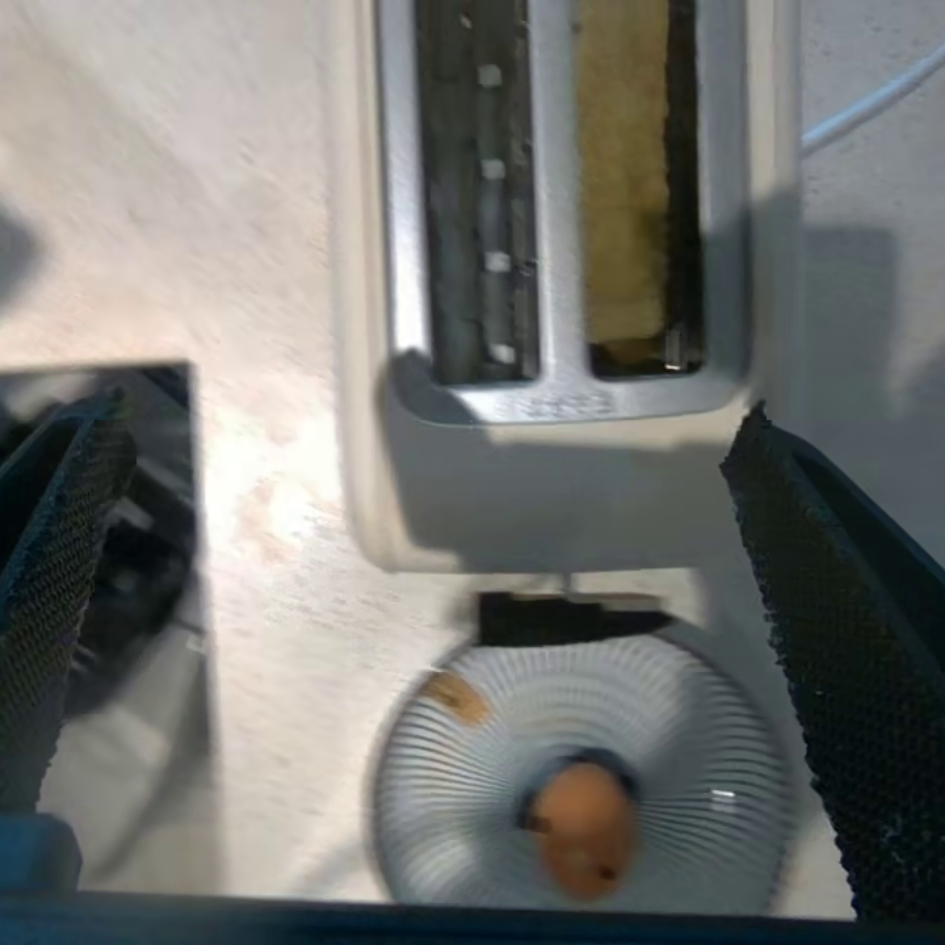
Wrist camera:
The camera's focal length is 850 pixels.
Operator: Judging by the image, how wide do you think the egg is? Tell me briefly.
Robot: The physical width of the egg comes out to 4.9 cm.
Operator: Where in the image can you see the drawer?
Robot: I can't see the drawer here.
